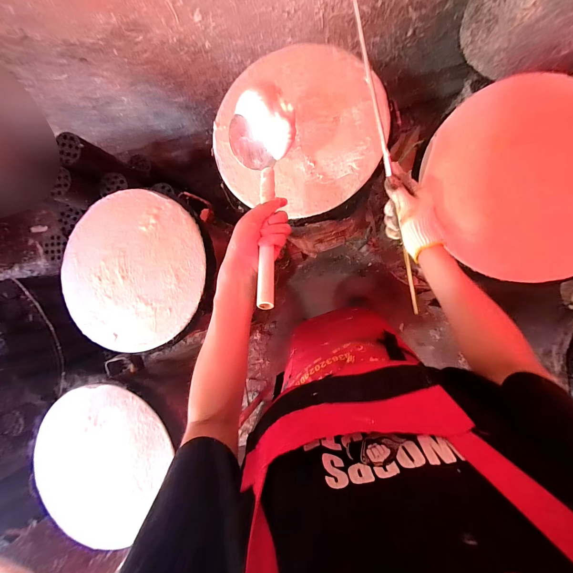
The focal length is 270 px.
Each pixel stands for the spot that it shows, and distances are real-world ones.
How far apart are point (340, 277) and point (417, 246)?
1.047 meters

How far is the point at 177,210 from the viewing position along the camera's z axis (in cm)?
62.9

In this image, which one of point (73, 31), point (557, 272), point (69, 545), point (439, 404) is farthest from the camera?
point (73, 31)

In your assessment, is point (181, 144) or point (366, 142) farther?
point (181, 144)

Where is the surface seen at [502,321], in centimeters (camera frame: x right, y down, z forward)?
(29.3, 4.7, 36.6)

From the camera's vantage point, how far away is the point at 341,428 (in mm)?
254

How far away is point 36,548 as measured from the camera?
0.713 meters

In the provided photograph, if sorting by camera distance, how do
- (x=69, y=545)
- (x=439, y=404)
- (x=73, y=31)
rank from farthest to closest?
(x=73, y=31) > (x=69, y=545) > (x=439, y=404)

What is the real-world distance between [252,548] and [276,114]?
469mm

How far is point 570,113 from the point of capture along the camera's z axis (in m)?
0.504

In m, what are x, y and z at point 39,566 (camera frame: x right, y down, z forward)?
(-0.644, 0.730, 0.702)

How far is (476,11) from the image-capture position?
2.407 ft

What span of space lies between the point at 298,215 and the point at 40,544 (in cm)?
109.5

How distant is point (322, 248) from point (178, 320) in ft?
1.953

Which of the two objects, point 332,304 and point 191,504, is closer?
point 191,504

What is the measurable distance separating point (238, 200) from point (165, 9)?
74.3cm

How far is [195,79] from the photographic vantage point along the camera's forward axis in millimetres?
1124

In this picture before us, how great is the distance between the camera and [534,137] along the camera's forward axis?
518mm

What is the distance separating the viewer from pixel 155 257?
625mm

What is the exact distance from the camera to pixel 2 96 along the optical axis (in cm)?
107.2

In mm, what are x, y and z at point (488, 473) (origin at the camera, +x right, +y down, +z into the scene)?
(158, 146, 210)

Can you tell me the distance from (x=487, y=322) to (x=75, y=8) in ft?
4.425
